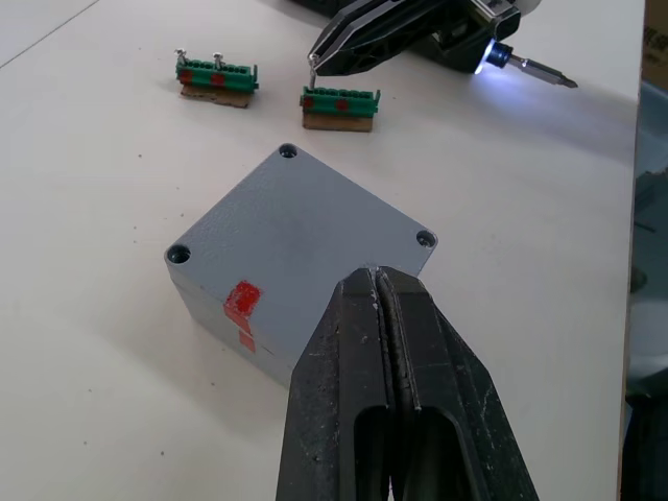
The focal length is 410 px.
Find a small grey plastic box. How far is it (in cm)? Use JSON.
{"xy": [256, 268], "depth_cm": 14.4}
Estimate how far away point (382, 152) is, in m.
0.257
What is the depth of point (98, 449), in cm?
15.9
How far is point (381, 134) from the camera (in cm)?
26.4
